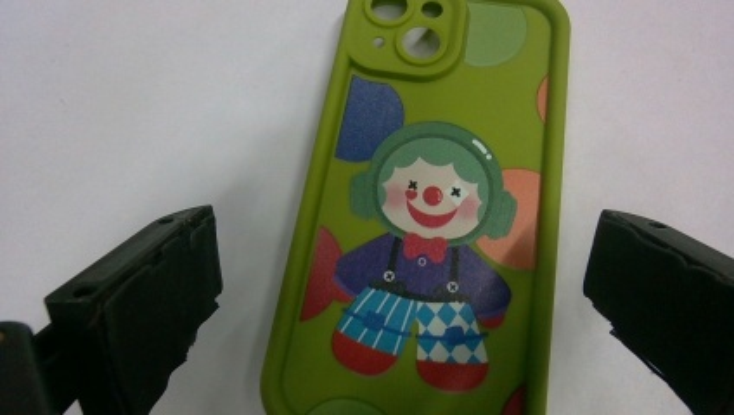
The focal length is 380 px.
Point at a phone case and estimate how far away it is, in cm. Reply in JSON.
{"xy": [411, 332], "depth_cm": 10.3}
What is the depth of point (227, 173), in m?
0.129
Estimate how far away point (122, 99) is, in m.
0.138
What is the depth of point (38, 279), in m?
0.123
